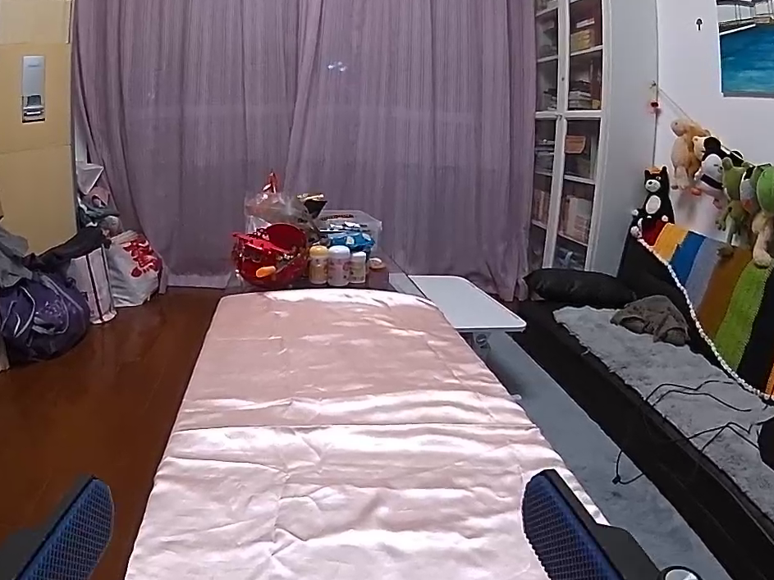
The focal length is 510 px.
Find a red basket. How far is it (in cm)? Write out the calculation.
Position in the image: (277, 244)
Endpoints: (233, 256), (307, 256)
Size in pixels = 307 − 233 = 74 px
Real size ≈ 20.0 cm
Depth = focal length × real size ÷ size in pixels = 510 × 20.0 ÷ 74 = 137.8 cm
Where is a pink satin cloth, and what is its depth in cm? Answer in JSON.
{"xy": [331, 559], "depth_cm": 47.1}
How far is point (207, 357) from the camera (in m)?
0.923
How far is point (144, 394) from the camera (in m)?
1.622
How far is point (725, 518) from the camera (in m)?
0.800
